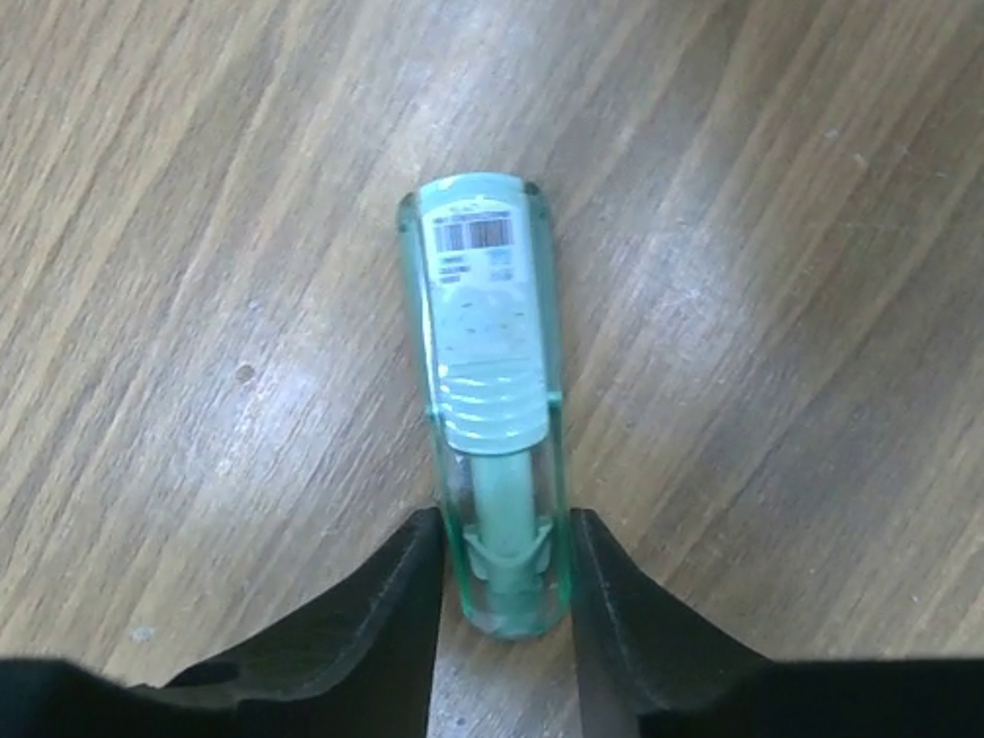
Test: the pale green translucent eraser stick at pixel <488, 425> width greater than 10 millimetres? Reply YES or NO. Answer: YES.
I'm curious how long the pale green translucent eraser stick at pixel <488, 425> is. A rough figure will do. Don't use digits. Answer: Eighty-seven millimetres.
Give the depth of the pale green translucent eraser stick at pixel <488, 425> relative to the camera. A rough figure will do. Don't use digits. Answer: One hundred thirty-six millimetres.
